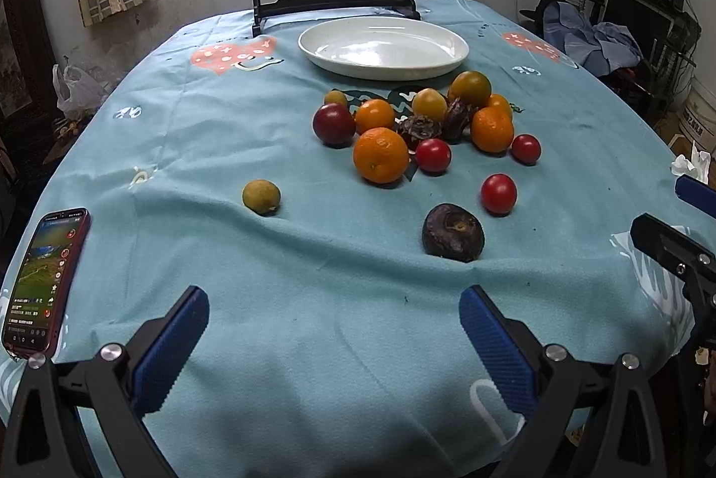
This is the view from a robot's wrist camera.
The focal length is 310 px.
Q1. Estimate the true distance between the yellow-green fruit at (262, 196) and the white plate at (356, 47).
A. 35 cm
B. 95 cm
C. 157 cm
D. 57 cm
A1. A

Q2. I'd like to know which is nearer the camera: the red tomato at (498, 190) or the white plate at (356, 47).
A. the white plate
B. the red tomato
A2. B

Q3. Give me the depth of the yellow-green fruit at (262, 196).
A. 9 cm
B. 35 cm
C. 14 cm
D. 23 cm
A3. D

Q4. How wide should I open the fingers to get around the yellow-green fruit at (262, 196)?
A. 6 cm
B. 3 cm
A4. B

